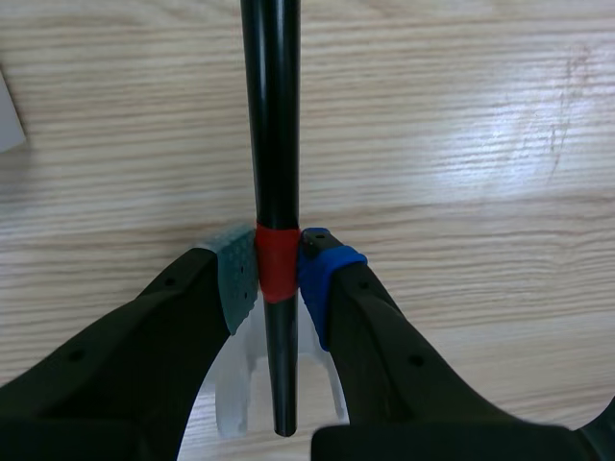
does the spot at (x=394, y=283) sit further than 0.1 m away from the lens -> Yes
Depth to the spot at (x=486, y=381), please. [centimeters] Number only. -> 25.5
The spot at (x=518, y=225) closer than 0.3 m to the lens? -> Yes
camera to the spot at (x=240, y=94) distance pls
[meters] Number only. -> 0.153
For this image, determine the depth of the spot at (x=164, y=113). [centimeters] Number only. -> 15.2
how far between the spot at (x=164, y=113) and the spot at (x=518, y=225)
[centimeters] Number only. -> 18.4
